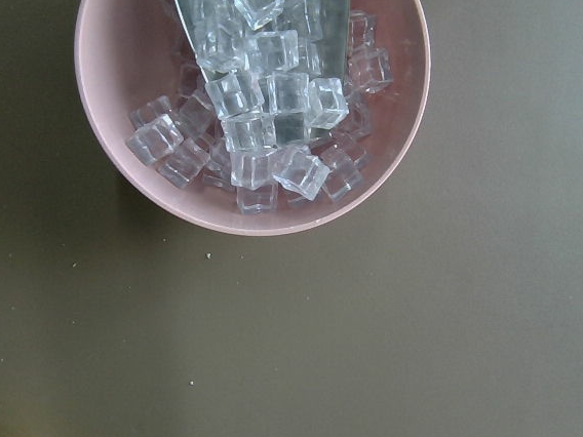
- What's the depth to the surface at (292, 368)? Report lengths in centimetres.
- roughly 37.6 centimetres
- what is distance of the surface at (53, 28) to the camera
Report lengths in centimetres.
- roughly 34.9 centimetres
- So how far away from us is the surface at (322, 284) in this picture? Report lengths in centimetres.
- roughly 37.5 centimetres
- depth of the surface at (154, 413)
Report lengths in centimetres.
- roughly 36.9 centimetres
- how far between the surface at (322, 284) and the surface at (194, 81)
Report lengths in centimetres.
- roughly 17.9 centimetres
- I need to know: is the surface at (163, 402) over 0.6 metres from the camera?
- no
